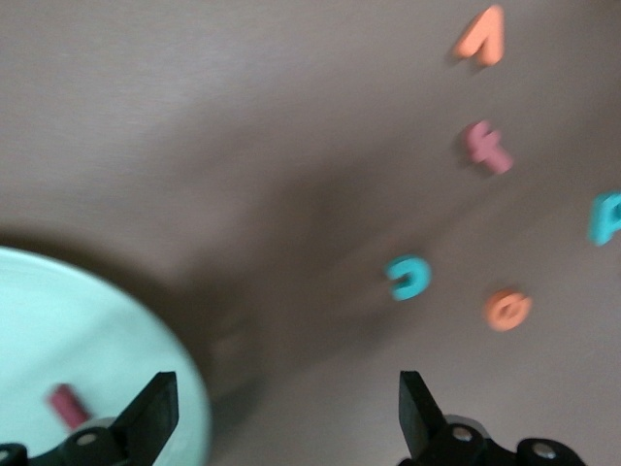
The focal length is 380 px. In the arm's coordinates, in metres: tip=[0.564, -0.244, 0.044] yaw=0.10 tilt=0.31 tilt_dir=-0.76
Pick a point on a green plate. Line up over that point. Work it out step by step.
Green plate: pixel (72, 329)
Spot straight below the gripper: (276, 321)
Offset right in the image: about -0.099 m
Offset up in the image: about 0.015 m (measured parallel to the ground, though from here the point appears below the landing spot)
Image right, in the arm's axes = (cos(yaw), sin(yaw)) = (cos(0.10), sin(0.10)) = (0.995, 0.100)
Image up, in the arm's axes = (-sin(yaw), cos(yaw)) = (-0.100, 0.995)
Move = offset right * image right + offset up * image up = -0.099 * (0.995, 0.100) + 0.015 * (-0.100, 0.995) = (-0.100, 0.005) m
New position = tip + move = (0.564, -0.244) + (-0.100, 0.005) = (0.464, -0.239) m
Length of the move = sqrt((-0.100)^2 + 0.005^2) = 0.100 m
Lined up before moving (within 0.02 m)? 0.100 >= 0.02, so no
